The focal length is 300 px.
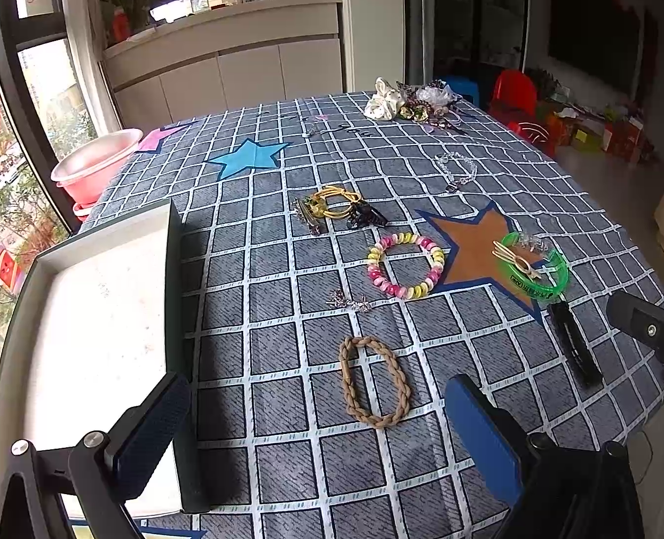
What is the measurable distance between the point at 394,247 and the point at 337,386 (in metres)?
0.134

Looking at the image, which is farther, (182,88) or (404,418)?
(182,88)

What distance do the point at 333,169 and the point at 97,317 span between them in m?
0.308

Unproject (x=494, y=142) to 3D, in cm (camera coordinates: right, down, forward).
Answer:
(28.7, -22.6, 44.8)

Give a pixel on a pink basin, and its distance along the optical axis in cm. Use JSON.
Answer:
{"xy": [95, 167], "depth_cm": 72.6}

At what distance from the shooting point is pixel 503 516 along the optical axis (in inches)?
4.48

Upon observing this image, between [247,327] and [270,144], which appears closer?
[247,327]

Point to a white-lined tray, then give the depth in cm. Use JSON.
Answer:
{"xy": [100, 345], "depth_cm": 19.7}

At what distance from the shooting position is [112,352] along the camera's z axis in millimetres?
193

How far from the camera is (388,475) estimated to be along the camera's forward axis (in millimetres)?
143

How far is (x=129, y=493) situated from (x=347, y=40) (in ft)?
5.050

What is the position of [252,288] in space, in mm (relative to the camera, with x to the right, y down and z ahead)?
(-64, 15, 239)

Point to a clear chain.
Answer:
(458, 170)

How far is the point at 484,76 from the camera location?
1433 millimetres

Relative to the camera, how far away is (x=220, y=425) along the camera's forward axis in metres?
0.164

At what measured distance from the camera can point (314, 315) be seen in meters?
0.220

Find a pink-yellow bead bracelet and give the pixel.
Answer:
(406, 266)

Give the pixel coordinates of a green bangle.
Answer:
[534, 271]

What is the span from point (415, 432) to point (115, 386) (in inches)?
8.41

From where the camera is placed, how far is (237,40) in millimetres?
1045

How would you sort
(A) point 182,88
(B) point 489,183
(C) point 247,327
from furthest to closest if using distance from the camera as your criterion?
(A) point 182,88 > (B) point 489,183 > (C) point 247,327

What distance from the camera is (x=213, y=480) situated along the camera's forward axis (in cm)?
13.9

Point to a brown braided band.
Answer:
(374, 380)
